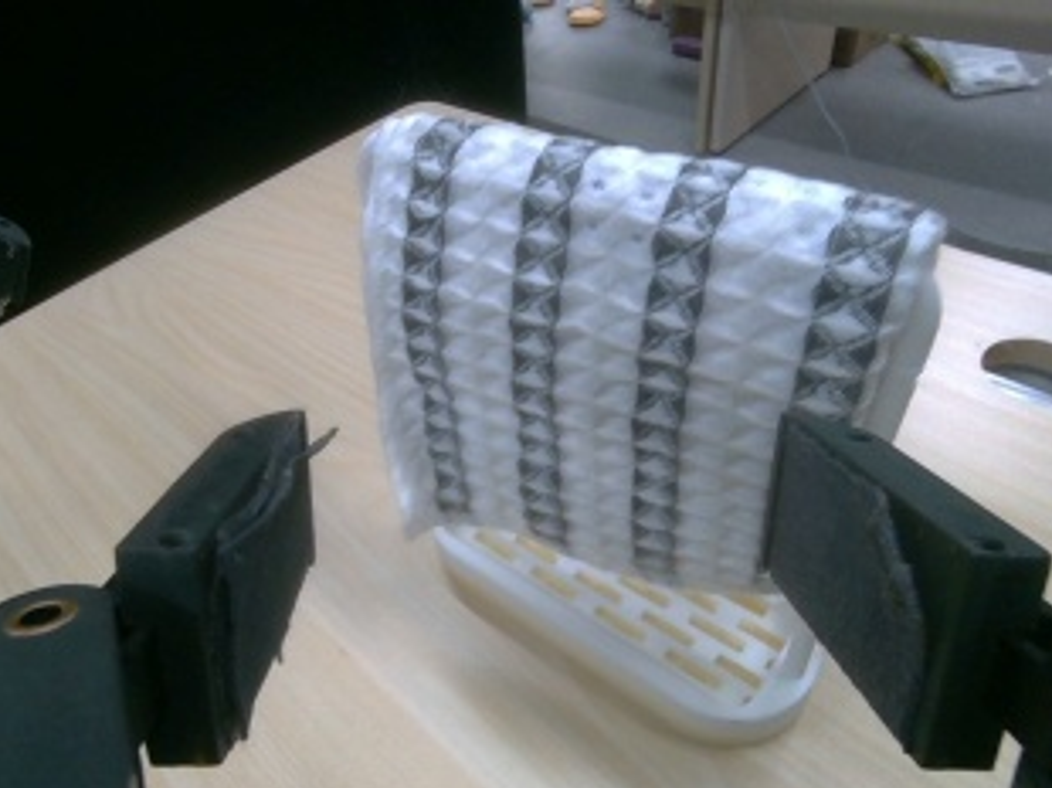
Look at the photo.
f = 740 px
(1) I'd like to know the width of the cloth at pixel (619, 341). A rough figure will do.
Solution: 143 mm
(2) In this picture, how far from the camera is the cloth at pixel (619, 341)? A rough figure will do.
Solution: 179 mm
